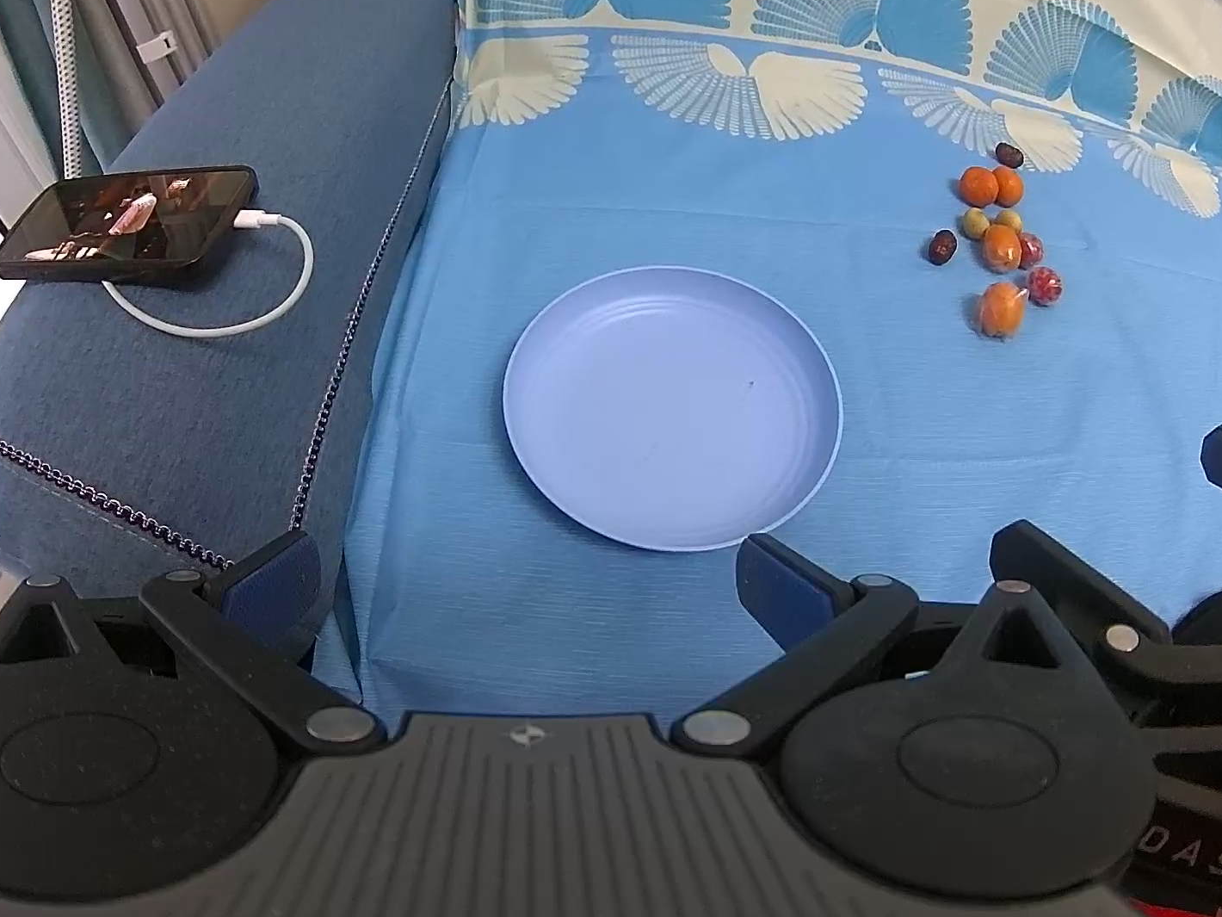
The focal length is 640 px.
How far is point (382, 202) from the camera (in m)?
0.439
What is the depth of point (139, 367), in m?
0.250
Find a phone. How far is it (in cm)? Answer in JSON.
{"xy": [127, 227], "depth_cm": 27.4}
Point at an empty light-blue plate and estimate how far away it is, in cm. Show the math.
Pixel: (671, 412)
Edge pixels: (502, 409), (842, 409)
Apparent span = 842 - 502 = 340 px
Actual span ≈ 20.2 cm
Distance = focal length × actual span / apparent span = 640 × 20.2 / 340 = 38.0 cm
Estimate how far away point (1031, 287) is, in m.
0.399
